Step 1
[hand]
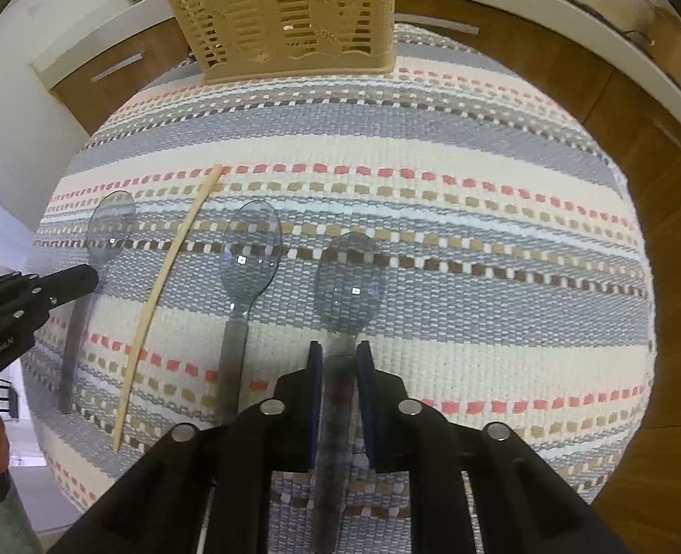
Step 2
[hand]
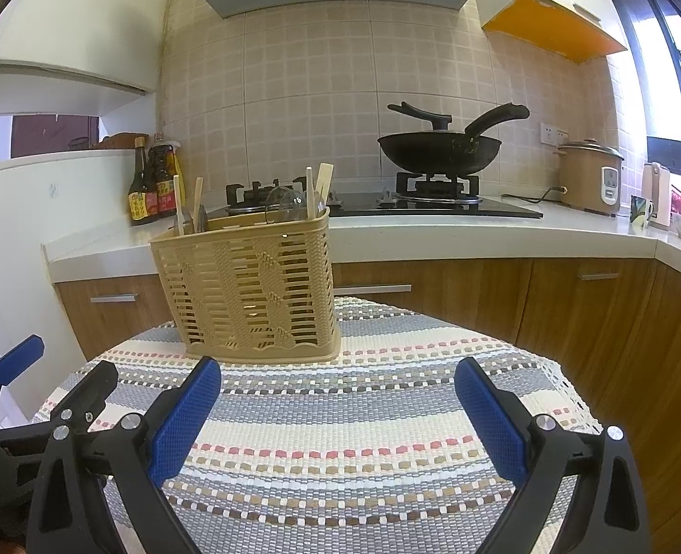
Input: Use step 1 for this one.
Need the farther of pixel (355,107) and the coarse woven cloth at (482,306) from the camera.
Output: pixel (355,107)
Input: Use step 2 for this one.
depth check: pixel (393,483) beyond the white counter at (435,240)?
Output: no
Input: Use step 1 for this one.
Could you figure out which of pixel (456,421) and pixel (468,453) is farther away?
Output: pixel (456,421)
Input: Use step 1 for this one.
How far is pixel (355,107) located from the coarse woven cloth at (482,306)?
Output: 6.2 inches
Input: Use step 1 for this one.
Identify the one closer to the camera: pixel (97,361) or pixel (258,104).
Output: pixel (97,361)
